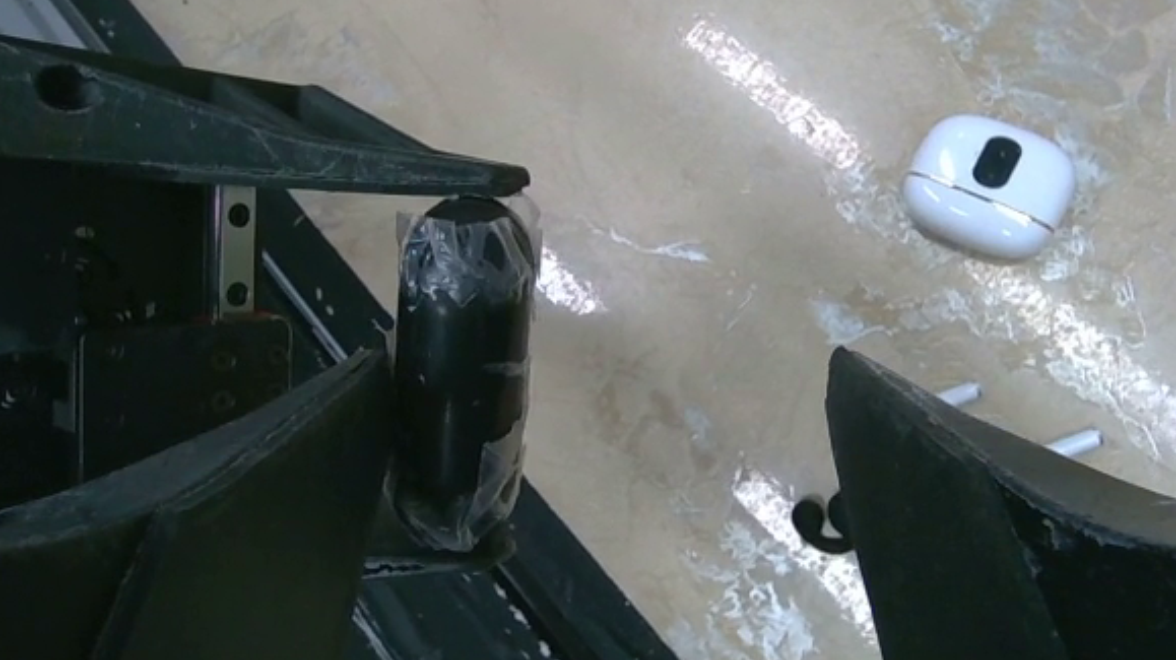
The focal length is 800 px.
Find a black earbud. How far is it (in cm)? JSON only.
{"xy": [823, 524], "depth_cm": 30.0}
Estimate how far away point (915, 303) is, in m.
0.300
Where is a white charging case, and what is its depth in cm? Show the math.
Location: (990, 185)
Endpoints: (912, 161), (1064, 212)
Apparent span = √((1064 - 912)² + (212 - 161)²) = 160 px
Physical span ≈ 5.3 cm
Depth = focal length · physical span / apparent span = 800 · 5.3 / 160 = 26.5 cm
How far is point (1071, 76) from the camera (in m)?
0.291
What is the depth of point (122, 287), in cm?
18.4
